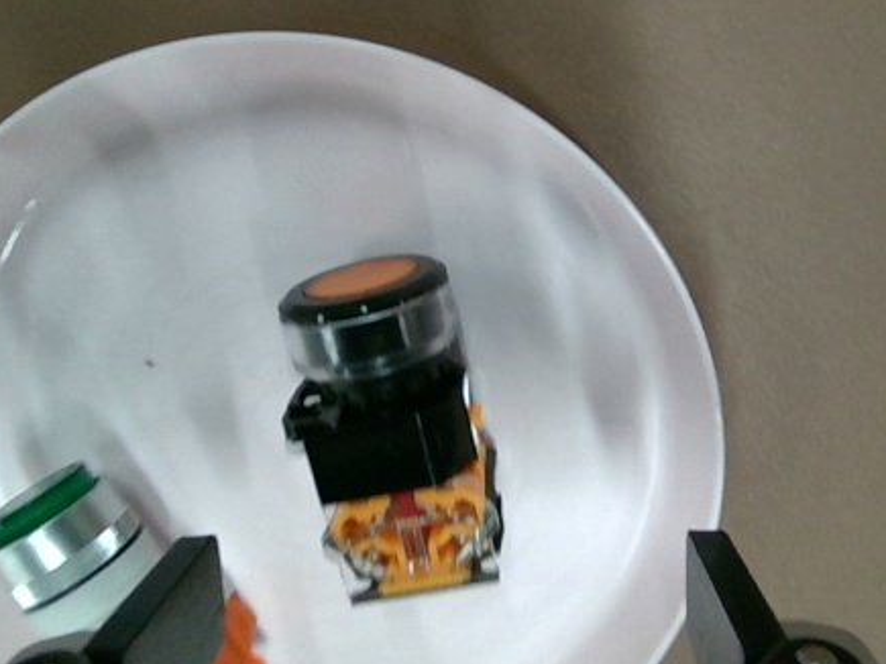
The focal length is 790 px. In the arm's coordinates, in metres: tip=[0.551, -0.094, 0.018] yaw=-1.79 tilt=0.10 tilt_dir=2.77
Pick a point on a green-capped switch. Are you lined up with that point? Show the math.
Green-capped switch: pixel (56, 534)
Going straight down, the gripper lands at: (453, 546)
Offset right in the image: about -0.083 m
Offset up in the image: about 0.003 m
Image right, in the arm's axes = (cos(yaw), sin(yaw)) = (cos(-1.79), sin(-1.79)) = (-0.217, -0.976)
Image up, in the arm's axes = (-sin(yaw), cos(yaw)) = (0.976, -0.217)
Move = offset right * image right + offset up * image up = -0.083 * (-0.217, -0.976) + 0.003 * (0.976, -0.217) = (0.021, 0.080) m
Goal = tip + move = (0.551, -0.094) + (0.021, 0.080) = (0.572, -0.014) m
Length of the move = sqrt(0.021^2 + 0.080^2) = 0.083 m
Lined up (within 0.02 m)? 0.083 >= 0.02, so no
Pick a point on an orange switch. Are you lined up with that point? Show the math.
Orange switch: pixel (385, 408)
Going straight down, the gripper lands at: (453, 546)
Offset right in the image: about -0.012 m
Offset up in the image: about 0.032 m
Image right, in the arm's axes = (cos(yaw), sin(yaw)) = (cos(-1.79), sin(-1.79)) = (-0.217, -0.976)
Image up, in the arm's axes = (-sin(yaw), cos(yaw)) = (0.976, -0.217)
Move = offset right * image right + offset up * image up = -0.012 * (-0.217, -0.976) + 0.032 * (0.976, -0.217) = (0.034, 0.005) m
Goal = tip + move = (0.551, -0.094) + (0.034, 0.005) = (0.585, -0.089) m
Length of the move = sqrt(0.034^2 + 0.005^2) = 0.034 m
Lined up (within 0.02 m)? 0.034 >= 0.02, so no
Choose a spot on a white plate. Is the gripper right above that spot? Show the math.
White plate: pixel (520, 174)
Going straight down, the gripper lands at: (453, 546)
Offset right in the image: about 0.015 m
Offset up in the image: about 0.075 m
Image right, in the arm's axes = (cos(yaw), sin(yaw)) = (cos(-1.79), sin(-1.79)) = (-0.217, -0.976)
Image up, in the arm's axes = (-sin(yaw), cos(yaw)) = (0.976, -0.217)
Move = offset right * image right + offset up * image up = 0.015 * (-0.217, -0.976) + 0.075 * (0.976, -0.217) = (0.070, -0.031) m
Goal = tip + move = (0.551, -0.094) + (0.070, -0.031) = (0.621, -0.125) m
Length of the move = sqrt(0.070^2 + (-0.031)^2) = 0.077 m
Lined up (within 0.02 m)? 0.077 >= 0.02, so no
